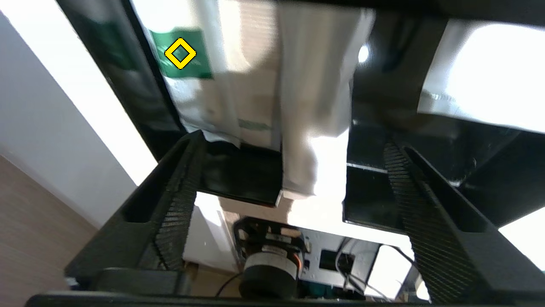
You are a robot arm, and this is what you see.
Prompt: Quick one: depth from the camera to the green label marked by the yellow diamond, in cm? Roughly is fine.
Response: 14

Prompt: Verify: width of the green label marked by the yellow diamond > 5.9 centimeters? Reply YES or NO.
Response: NO.

